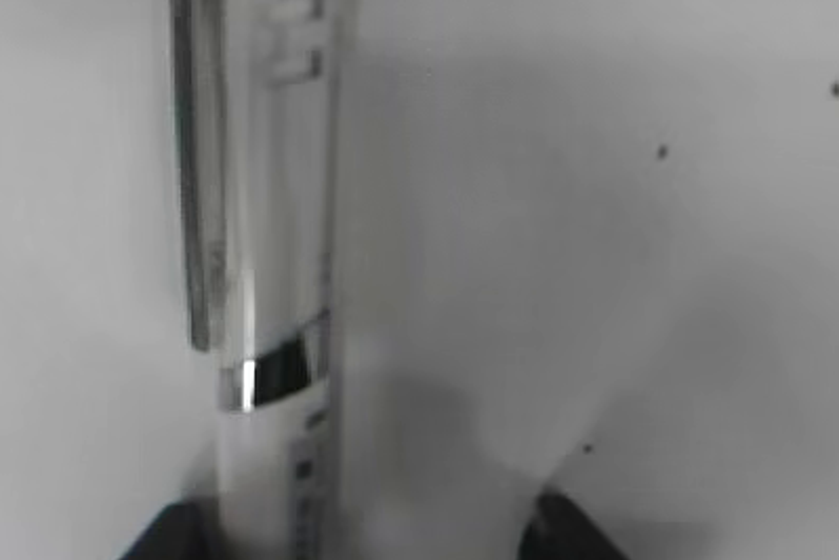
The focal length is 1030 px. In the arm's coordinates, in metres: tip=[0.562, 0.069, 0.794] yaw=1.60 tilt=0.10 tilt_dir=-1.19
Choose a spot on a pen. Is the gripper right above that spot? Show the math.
Pen: pixel (274, 377)
Spot straight below the gripper: (358, 529)
Error right in the image ~ -0.007 m
Error up in the image ~ 0.025 m
Image right, in the arm's axes = (cos(yaw), sin(yaw)) = (cos(1.60), sin(1.60)) = (-0.029, 1.000)
Image up, in the arm's axes = (-sin(yaw), cos(yaw)) = (-1.000, -0.029)
Move = error right * image right + error up * image up = -0.007 * (-0.029, 1.000) + 0.025 * (-1.000, -0.029) = (-0.025, -0.008) m
Target = tip + move = (0.562, 0.069) + (-0.025, -0.008) = (0.537, 0.061) m
Length of the move = sqrt((-0.025)**2 + (-0.008)**2) = 0.026 m
Lined up (within 0.02 m)? 0.026 >= 0.02, so no
